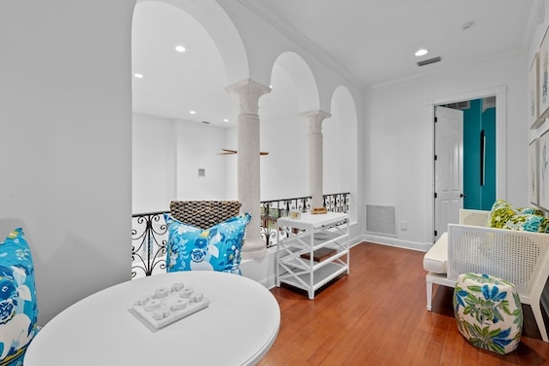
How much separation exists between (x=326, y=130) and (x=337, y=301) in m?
4.53

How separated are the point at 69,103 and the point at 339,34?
9.63 ft

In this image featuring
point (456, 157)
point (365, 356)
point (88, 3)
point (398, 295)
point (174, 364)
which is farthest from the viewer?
point (456, 157)

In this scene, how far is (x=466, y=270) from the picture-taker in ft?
7.28

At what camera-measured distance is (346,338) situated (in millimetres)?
1966

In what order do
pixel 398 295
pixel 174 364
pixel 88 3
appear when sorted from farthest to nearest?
pixel 398 295 → pixel 88 3 → pixel 174 364

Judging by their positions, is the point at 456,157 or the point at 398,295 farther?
the point at 456,157

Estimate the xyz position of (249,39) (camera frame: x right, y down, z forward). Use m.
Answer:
(-0.25, -1.40, 2.53)

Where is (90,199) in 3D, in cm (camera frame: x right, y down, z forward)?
(-111, 10, 150)

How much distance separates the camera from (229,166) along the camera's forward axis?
8379 mm

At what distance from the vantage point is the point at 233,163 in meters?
8.16

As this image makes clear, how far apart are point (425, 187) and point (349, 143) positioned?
55.8 inches

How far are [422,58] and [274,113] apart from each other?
3582mm

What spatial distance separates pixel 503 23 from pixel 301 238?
330cm

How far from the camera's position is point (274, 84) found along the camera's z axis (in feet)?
15.2

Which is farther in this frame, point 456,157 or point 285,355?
point 456,157

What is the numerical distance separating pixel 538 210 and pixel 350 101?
115 inches

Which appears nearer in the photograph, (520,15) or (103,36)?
(103,36)

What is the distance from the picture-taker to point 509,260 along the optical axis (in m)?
2.06

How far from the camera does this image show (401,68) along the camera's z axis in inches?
164

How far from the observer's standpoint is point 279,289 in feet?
9.17

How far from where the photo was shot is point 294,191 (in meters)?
6.93

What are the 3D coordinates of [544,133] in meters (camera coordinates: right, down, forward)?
(2.44, -0.44, 2.48)
